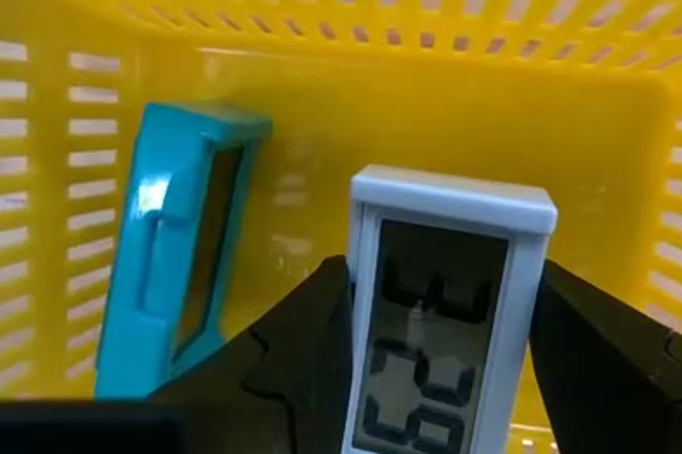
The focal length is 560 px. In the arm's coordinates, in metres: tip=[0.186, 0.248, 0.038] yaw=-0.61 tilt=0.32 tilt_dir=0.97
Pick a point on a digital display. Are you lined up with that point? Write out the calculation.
Digital display: at (452, 338)
Going straight down, the gripper lands at: (439, 295)
Error right in the picture: about 0.001 m
Error up in the picture: about -0.005 m
Picture right, in the arm's axes = (cos(yaw), sin(yaw)) = (cos(-0.61), sin(-0.61)) = (0.820, -0.573)
Picture up, in the arm's axes = (-sin(yaw), cos(yaw)) = (0.573, 0.820)
Move = error right * picture right + error up * picture up = 0.001 * (0.820, -0.573) + (-0.005) * (0.573, 0.820) = (-0.002, -0.005) m
New position = tip + move = (0.186, 0.248) + (-0.002, -0.005) = (0.184, 0.243) m
Distance to move = sqrt((-0.002)^2 + (-0.005)^2) = 0.005 m
Lined up (within 0.02 m)? 0.005 < 0.02, so yes
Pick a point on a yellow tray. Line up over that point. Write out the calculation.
Yellow tray: at (351, 2)
Going straight down, the gripper lands at: (439, 295)
Error right in the picture: about -0.016 m
Error up in the picture: about 0.054 m
Picture right, in the arm's axes = (cos(yaw), sin(yaw)) = (cos(-0.61), sin(-0.61)) = (0.820, -0.573)
Picture up, in the arm's axes = (-sin(yaw), cos(yaw)) = (0.573, 0.820)
Move = error right * picture right + error up * picture up = -0.016 * (0.820, -0.573) + 0.054 * (0.573, 0.820) = (0.018, 0.053) m
New position = tip + move = (0.186, 0.248) + (0.018, 0.053) = (0.204, 0.301) m
Distance to move = sqrt(0.018^2 + 0.053^2) = 0.056 m
Lined up before moving (within 0.02 m)? 0.056 >= 0.02, so no
